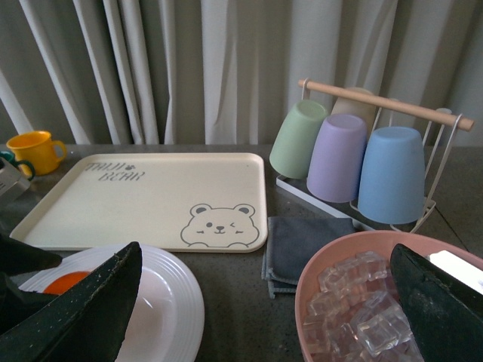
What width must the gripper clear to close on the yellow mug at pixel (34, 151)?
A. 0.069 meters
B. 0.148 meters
A
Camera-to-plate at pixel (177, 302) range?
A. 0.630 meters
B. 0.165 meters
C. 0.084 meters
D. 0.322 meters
D
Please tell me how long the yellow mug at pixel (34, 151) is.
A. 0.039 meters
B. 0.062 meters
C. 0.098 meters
C
